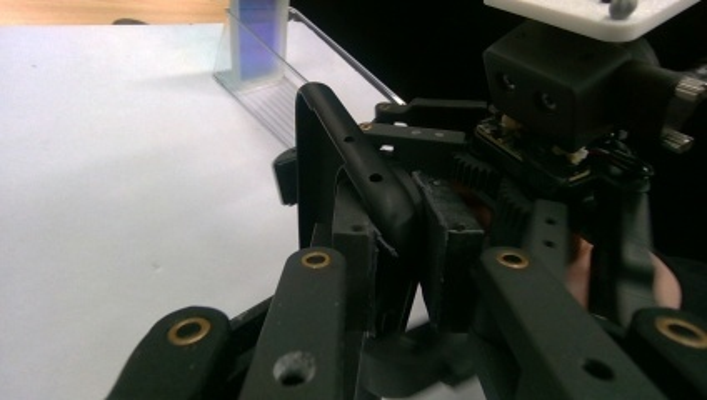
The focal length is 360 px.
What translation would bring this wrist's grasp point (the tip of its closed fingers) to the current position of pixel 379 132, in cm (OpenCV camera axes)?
(0.2, -3.3, 5.2)

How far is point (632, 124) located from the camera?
0.405ft

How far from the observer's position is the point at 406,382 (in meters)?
0.080

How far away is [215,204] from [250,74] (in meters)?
0.170

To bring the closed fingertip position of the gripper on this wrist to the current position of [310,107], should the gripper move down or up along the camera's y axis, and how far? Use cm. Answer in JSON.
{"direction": "up", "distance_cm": 3.8}

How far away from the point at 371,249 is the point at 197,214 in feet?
0.735

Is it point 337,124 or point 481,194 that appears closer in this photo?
point 337,124

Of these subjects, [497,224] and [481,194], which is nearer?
[497,224]

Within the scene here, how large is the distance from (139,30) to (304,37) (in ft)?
0.713

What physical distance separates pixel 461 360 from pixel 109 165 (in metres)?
0.274

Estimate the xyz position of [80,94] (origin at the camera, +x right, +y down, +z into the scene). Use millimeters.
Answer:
(-219, -85, 288)

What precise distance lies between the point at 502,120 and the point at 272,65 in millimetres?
310

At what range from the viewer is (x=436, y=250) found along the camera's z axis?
0.081 metres

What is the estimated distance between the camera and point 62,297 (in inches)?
7.74

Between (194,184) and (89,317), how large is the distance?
0.386ft

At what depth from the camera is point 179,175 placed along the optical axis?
0.925ft

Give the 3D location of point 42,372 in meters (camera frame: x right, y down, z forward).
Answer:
(-0.151, 0.083, 0.174)

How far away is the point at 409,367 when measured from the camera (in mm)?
78

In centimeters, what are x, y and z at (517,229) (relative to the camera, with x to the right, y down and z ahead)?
(5.6, 1.0, 12.4)

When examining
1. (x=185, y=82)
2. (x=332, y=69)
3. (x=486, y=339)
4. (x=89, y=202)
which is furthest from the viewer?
(x=332, y=69)

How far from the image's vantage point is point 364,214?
8.8 cm

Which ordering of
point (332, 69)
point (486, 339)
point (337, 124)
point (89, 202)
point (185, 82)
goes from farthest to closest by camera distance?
point (332, 69)
point (185, 82)
point (89, 202)
point (337, 124)
point (486, 339)

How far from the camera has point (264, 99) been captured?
394 millimetres

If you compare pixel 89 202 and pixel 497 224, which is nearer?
pixel 497 224

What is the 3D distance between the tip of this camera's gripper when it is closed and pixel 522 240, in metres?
0.049

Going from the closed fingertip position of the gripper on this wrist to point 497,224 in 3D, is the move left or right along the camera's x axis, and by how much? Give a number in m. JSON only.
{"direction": "right", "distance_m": 0.042}

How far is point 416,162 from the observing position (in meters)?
0.162
